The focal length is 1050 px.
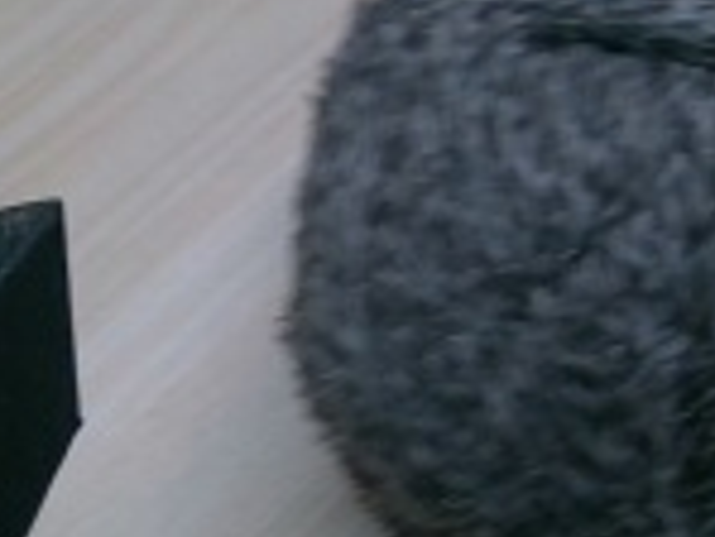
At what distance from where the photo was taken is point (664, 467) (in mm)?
134

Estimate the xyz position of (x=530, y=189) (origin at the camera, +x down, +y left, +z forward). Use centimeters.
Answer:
(-1.1, -2.3, 13.8)

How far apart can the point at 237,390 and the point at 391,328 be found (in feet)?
0.20

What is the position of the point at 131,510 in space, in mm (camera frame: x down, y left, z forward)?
(43, 40, 187)

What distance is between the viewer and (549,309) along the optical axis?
0.440 feet

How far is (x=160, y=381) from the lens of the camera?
199mm

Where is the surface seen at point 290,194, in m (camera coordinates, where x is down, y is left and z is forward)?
(-0.016, 0.014, 0.217)

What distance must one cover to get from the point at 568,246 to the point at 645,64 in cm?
3.4

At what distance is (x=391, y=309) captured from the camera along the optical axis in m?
0.14

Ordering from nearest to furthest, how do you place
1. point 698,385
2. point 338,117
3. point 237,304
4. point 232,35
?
point 698,385 → point 338,117 → point 237,304 → point 232,35

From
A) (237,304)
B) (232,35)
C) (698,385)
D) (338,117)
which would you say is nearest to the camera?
(698,385)

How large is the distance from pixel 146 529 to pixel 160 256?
5.6 centimetres

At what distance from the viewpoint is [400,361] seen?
14.3cm

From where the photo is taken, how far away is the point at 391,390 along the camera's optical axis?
0.470ft

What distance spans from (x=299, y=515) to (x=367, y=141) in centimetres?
7.0

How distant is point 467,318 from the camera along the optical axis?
0.14m

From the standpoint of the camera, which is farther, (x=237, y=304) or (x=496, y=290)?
(x=237, y=304)

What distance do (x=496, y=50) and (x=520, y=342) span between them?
0.04 metres

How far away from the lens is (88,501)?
0.19 metres

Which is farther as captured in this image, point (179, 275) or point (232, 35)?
point (232, 35)

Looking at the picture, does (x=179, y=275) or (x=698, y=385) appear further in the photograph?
(x=179, y=275)

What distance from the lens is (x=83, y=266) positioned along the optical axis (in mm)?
214

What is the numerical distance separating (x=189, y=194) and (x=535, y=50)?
0.309 feet
